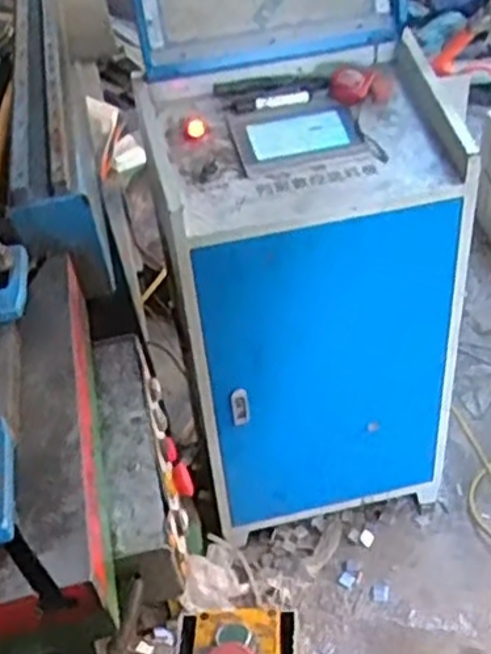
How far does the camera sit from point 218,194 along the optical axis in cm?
126.1

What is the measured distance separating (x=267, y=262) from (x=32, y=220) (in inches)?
15.75

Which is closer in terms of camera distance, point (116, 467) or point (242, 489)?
point (116, 467)

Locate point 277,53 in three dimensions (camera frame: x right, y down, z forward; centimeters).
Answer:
(5.4, -44.9, 141.4)

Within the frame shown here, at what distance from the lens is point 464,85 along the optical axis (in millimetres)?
1348

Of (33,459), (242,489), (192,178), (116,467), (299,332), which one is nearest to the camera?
(33,459)

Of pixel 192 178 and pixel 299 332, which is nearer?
pixel 192 178

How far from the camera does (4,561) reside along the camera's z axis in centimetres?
65.2

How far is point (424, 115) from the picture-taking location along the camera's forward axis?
131.9 cm

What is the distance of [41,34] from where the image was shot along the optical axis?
1429 millimetres

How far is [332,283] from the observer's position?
1358 mm

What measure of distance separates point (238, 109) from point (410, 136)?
0.911 feet

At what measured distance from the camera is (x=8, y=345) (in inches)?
33.19

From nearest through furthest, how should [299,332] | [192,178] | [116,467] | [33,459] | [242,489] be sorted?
[33,459] < [116,467] < [192,178] < [299,332] < [242,489]

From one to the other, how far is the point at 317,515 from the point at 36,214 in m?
0.918

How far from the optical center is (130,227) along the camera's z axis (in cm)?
218.3

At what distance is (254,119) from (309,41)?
19.0 centimetres

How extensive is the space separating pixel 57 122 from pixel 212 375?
0.474m

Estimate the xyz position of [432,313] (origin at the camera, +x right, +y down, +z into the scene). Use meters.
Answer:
(0.337, -0.021, 1.475)

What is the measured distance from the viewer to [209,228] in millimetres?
1221

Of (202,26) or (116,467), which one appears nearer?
(116,467)

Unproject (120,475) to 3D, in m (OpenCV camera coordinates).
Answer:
(-0.132, 0.157, 0.847)

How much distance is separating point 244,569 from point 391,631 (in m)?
0.307
